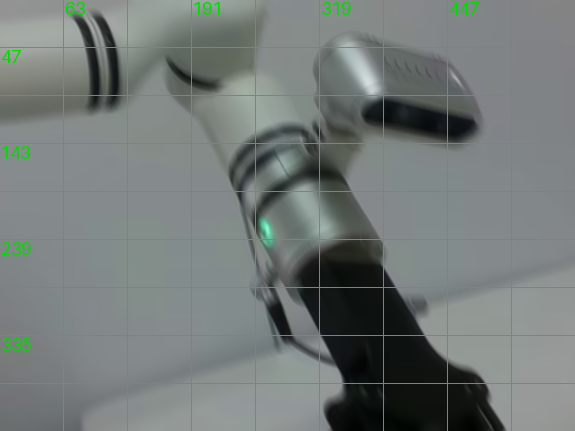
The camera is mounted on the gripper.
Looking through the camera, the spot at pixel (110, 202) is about 35.7 inches away.
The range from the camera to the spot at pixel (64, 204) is 35.3 inches.
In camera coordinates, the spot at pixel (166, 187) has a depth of 36.0 inches.
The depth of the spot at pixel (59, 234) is 35.4 inches.
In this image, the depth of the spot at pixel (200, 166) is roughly 36.2 inches.
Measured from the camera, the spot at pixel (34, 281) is 35.4 inches away.
